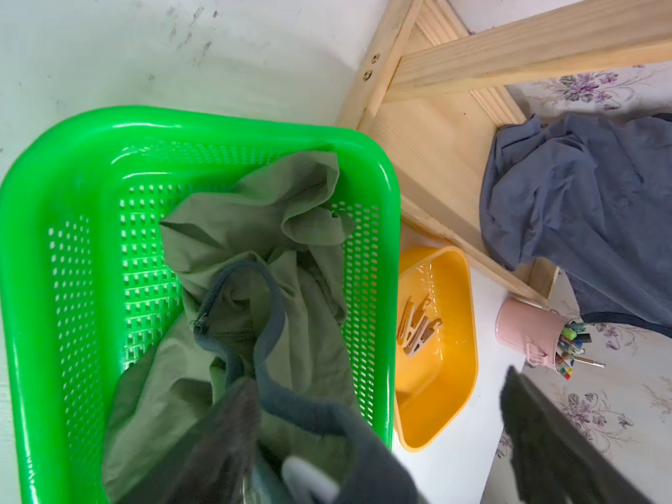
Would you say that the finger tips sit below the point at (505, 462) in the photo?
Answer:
No.
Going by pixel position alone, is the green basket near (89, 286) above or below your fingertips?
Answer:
Above.
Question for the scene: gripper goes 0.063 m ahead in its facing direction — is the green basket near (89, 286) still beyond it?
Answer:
Yes.
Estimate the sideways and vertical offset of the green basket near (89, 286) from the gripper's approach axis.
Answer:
0.212 m left, 0.068 m down.
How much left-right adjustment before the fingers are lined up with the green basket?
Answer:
0.212 m left.
